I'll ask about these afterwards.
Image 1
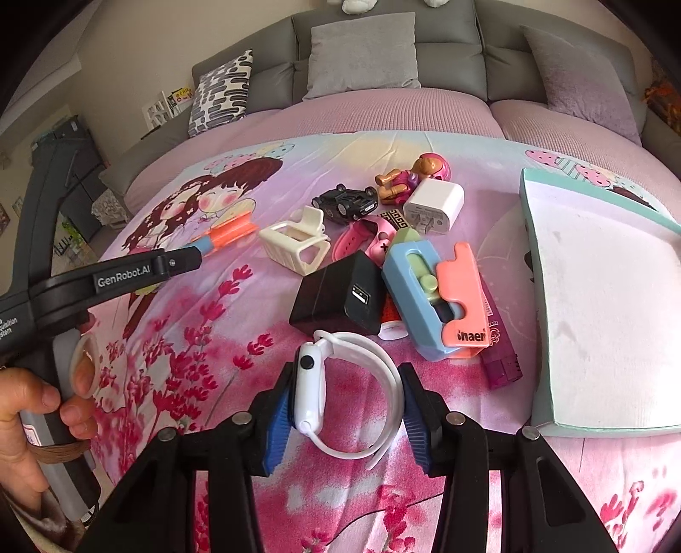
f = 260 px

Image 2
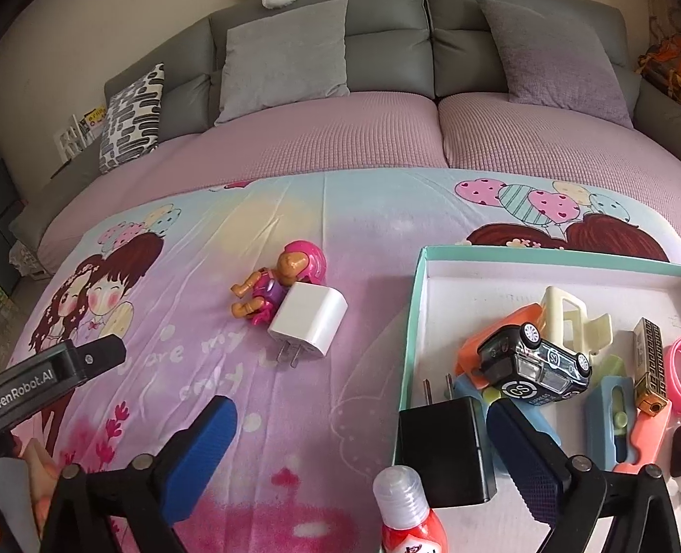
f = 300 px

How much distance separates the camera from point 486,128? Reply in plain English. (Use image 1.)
Approximately 38.0 cm.
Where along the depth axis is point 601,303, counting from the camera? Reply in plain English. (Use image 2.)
Roughly 16.7 cm.
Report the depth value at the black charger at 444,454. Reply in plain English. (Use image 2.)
I'd estimate 10.9 cm.
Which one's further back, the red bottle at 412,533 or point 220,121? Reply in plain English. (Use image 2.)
The more distant is point 220,121.
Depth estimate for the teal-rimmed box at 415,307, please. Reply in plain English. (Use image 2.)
That's 18.2 cm.
